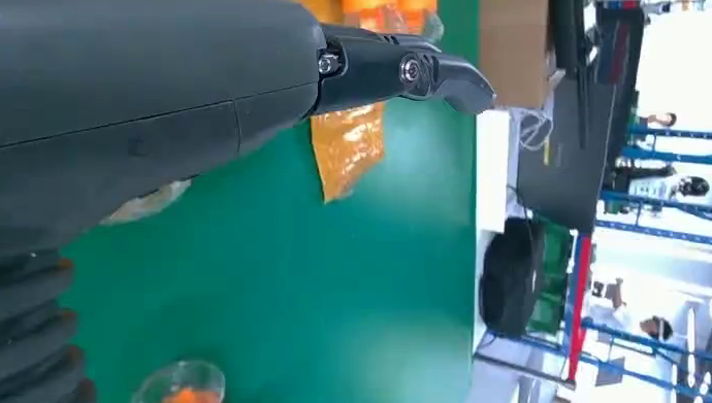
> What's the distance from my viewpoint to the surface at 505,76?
about 0.748 m
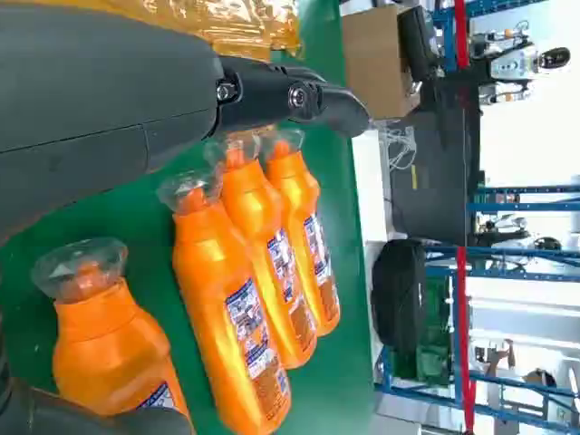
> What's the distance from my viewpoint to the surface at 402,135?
about 1.057 m
